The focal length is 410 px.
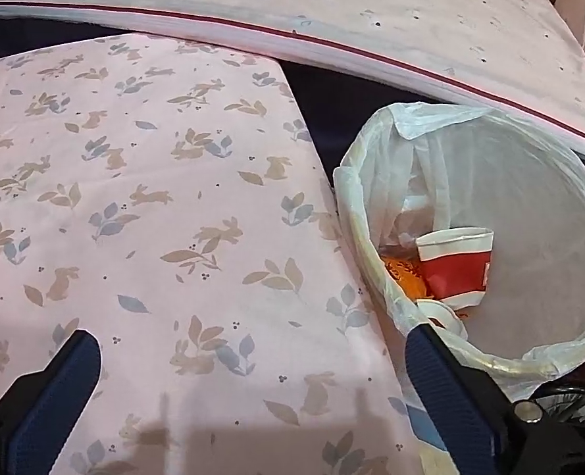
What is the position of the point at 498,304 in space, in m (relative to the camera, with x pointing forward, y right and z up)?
(0.409, 0.232, -0.077)

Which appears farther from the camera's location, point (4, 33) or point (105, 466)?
point (4, 33)

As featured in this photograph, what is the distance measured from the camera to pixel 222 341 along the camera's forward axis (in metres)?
0.211

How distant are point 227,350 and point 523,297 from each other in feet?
1.071

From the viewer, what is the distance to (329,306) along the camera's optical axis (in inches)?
8.98

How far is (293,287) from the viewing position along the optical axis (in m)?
0.233

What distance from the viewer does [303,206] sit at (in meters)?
0.266

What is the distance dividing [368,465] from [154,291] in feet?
0.500

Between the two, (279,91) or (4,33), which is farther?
(4,33)

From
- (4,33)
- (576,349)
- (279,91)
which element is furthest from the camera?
(4,33)

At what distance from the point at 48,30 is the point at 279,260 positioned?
448 millimetres

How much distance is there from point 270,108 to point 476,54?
24.1cm

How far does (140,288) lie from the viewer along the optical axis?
8.76 inches

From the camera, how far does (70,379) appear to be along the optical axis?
3.40 inches

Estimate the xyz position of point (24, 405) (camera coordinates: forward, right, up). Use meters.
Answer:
(0.068, -0.056, -0.038)

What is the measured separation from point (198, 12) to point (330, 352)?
0.346 m

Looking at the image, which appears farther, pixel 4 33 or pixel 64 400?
pixel 4 33

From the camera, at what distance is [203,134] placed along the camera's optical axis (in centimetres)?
29.8

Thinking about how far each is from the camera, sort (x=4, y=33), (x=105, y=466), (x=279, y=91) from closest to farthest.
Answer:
(x=105, y=466)
(x=279, y=91)
(x=4, y=33)

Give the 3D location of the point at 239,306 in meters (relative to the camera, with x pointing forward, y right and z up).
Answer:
(0.224, -0.029, -0.039)

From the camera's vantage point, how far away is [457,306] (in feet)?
1.375

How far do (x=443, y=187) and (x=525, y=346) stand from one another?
0.606 feet

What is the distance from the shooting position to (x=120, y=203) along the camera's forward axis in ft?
0.834
